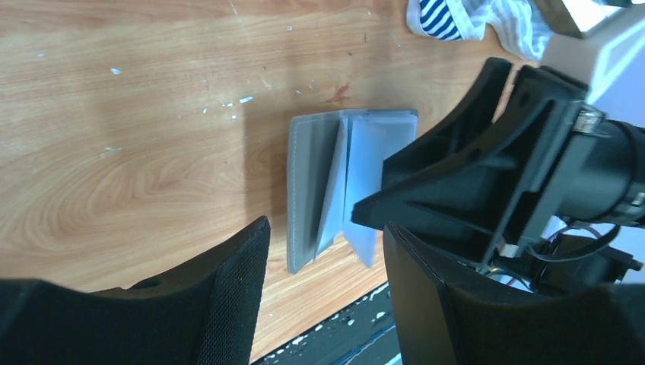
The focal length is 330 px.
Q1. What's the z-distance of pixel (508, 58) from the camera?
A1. Pixel (508, 58) sits about 0.369 m away.

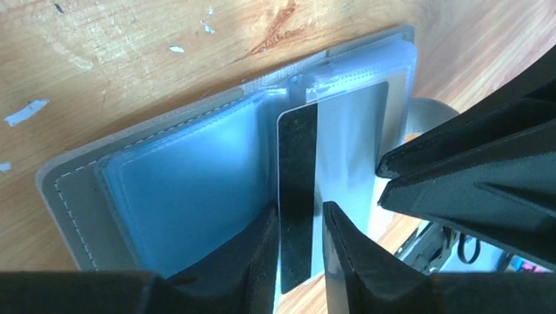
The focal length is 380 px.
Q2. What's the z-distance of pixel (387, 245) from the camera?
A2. Pixel (387, 245) sits about 0.270 m away.

